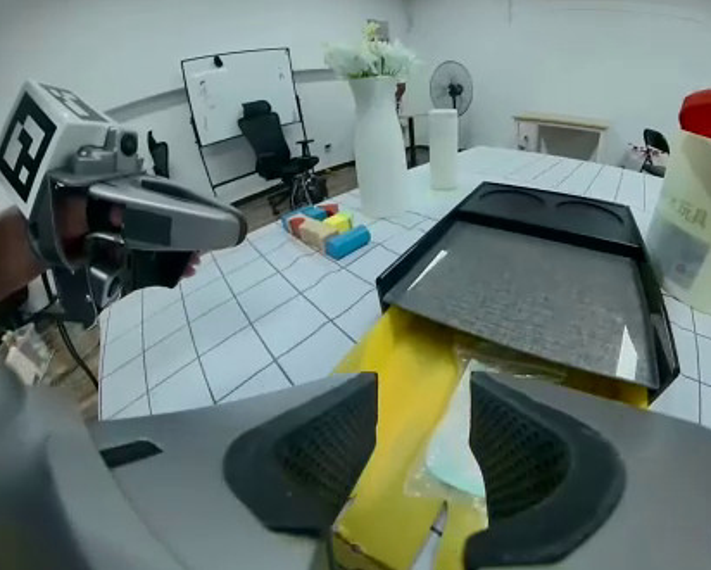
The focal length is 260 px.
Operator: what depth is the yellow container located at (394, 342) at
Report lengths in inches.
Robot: Estimated at 8.6 in.
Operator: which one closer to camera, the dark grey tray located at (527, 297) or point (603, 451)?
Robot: Looks like point (603, 451).
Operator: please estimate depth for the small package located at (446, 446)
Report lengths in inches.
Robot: Close to 5.8 in.
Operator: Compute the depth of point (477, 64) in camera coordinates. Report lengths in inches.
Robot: 101.1 in.
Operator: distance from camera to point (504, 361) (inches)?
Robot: The camera is 6.9 in from point (504, 361).
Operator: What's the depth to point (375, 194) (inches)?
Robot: Roughly 17.2 in.
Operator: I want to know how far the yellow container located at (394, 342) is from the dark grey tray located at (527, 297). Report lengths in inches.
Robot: It's about 4.5 in.
